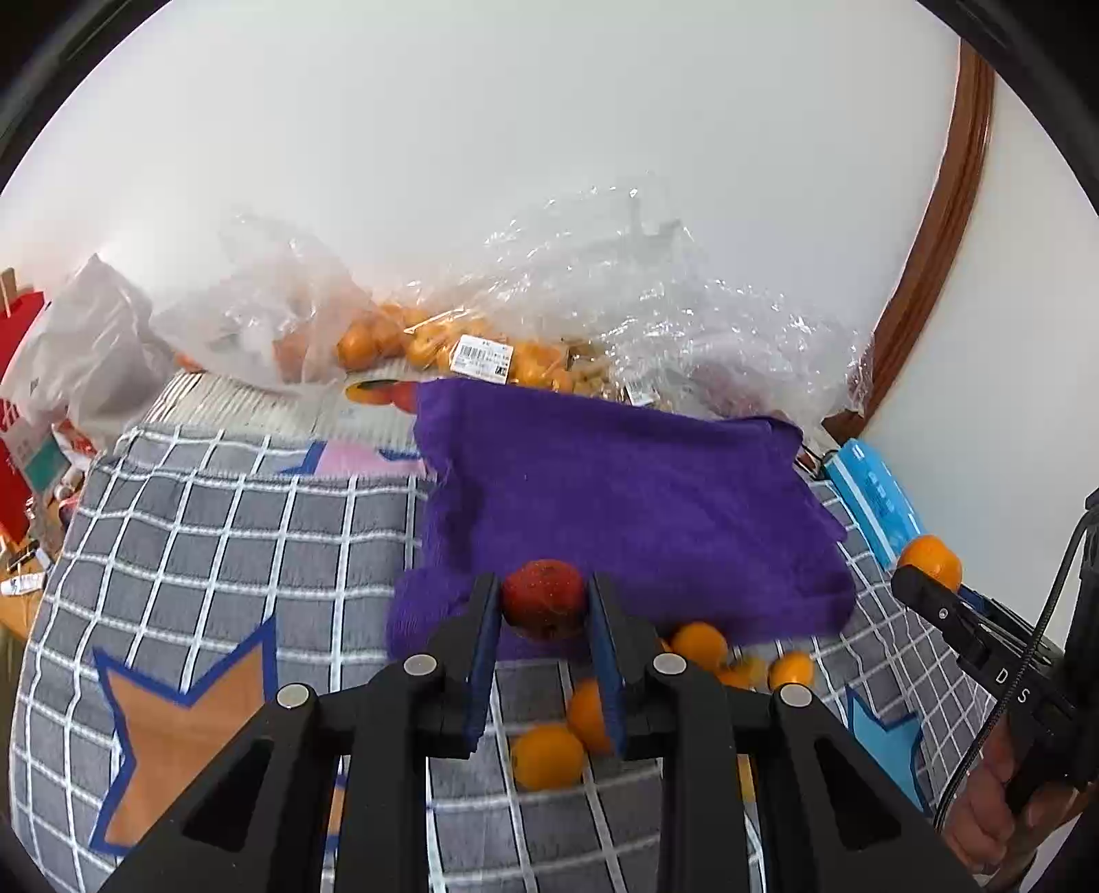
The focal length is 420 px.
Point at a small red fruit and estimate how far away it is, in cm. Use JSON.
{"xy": [543, 600], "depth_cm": 10.9}
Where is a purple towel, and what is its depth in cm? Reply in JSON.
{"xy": [704, 522], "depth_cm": 33.1}
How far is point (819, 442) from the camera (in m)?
0.533
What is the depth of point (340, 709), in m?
0.067
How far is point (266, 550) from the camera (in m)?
0.214
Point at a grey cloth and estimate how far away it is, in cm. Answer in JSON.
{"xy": [185, 544], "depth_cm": 19.3}
